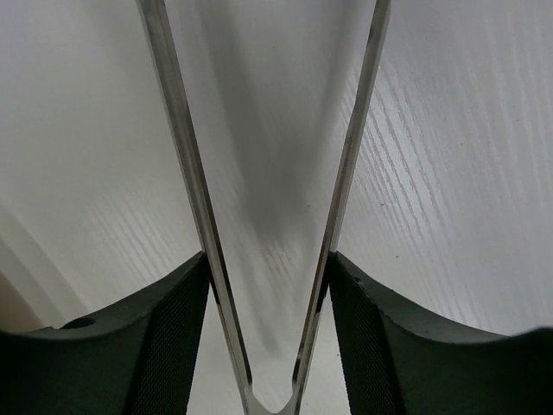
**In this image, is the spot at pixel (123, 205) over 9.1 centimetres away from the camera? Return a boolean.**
True

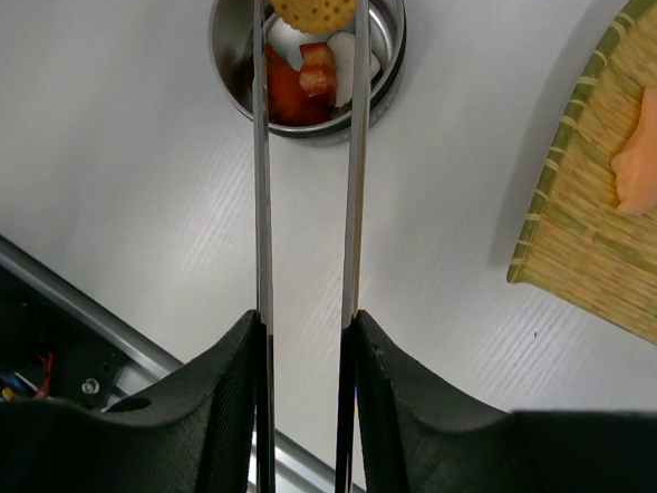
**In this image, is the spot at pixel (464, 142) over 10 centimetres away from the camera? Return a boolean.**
True

